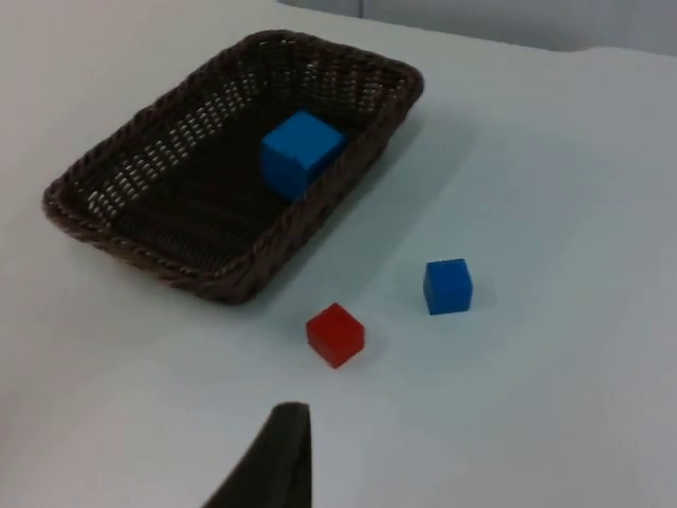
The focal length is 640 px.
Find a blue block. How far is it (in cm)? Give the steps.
Location: (304, 145)
Edge pixels: (267, 185), (322, 121)
Size in pixels = √((322 - 267)² + (185 - 121)²) = 84 px
Actual size ≈ 7.2 cm
Distance from the camera = focal length × actual size / size in pixels = 640 × 7.2 / 84 = 54.9 cm
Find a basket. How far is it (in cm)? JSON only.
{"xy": [170, 195], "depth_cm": 56.1}
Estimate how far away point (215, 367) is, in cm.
46.1
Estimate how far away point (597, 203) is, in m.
0.550
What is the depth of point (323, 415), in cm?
43.2
